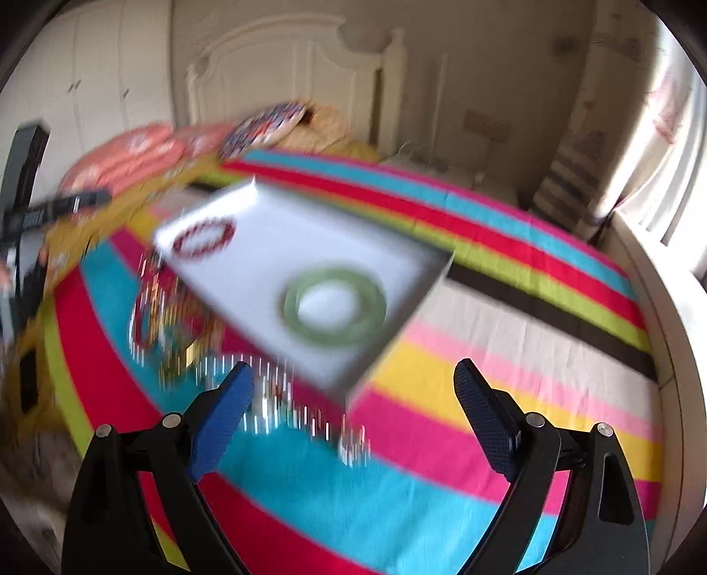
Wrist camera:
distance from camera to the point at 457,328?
That's 21 cm.
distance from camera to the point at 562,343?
That's 20 cm.
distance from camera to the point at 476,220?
That's 35 cm.
